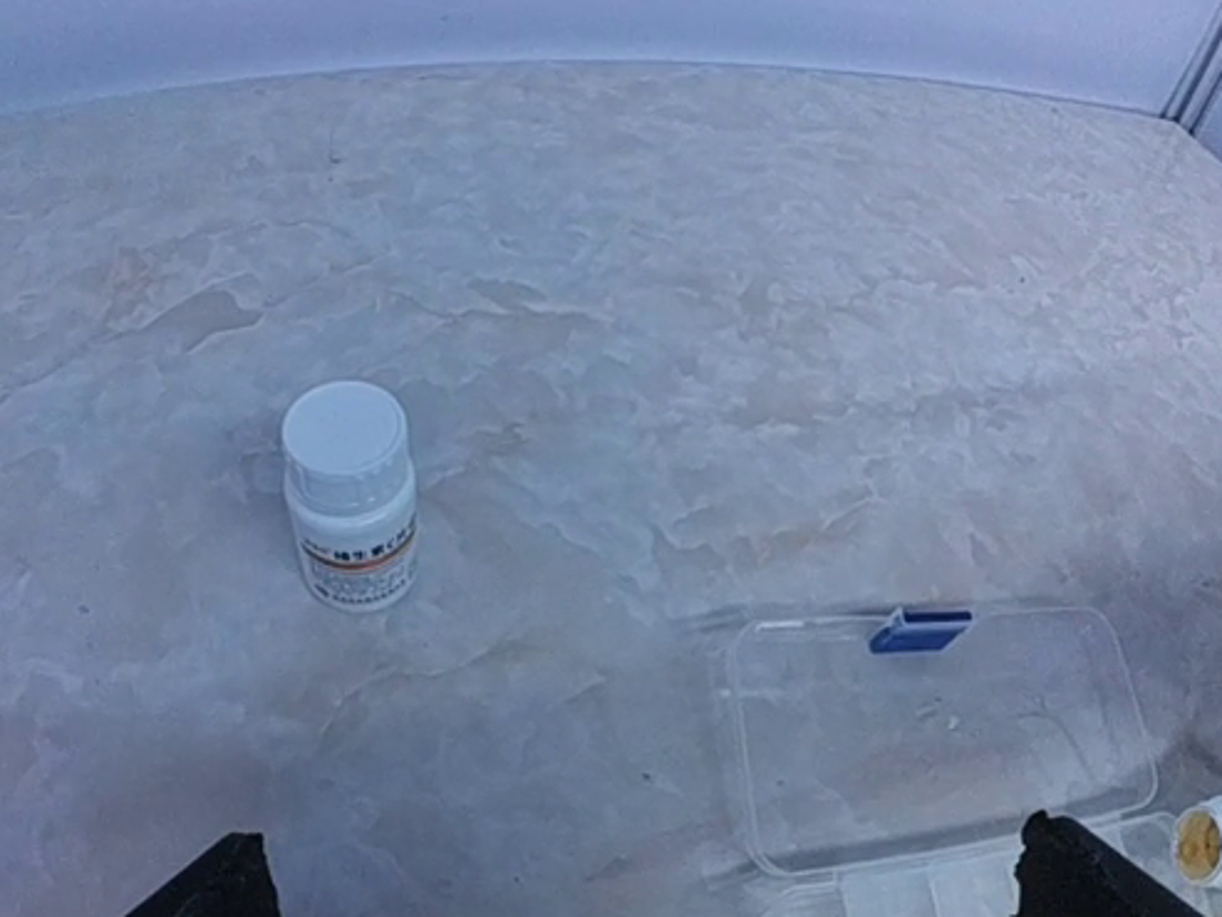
Input: After spinning the image a full circle, would the blue latch lie right or left of centre?
Output: right
Input: Turning the picture a quarter turn clockwise, is the blue latch then below or above the capped white pill bottle located at (350, 491)?
Output: below
Input: Turning the photo upside down by flipping it top to bottom, on which side would the capped white pill bottle located at (350, 491) appear, left or right?
Output: left
Input: If this image were a map with north pointing up, which of the capped white pill bottle located at (350, 491) or the blue latch would lie further north?
Output: the capped white pill bottle
Input: Scanning this photo from top to bottom, which do you reach first, the capped white pill bottle located at (350, 491) or the blue latch?
Output: the capped white pill bottle
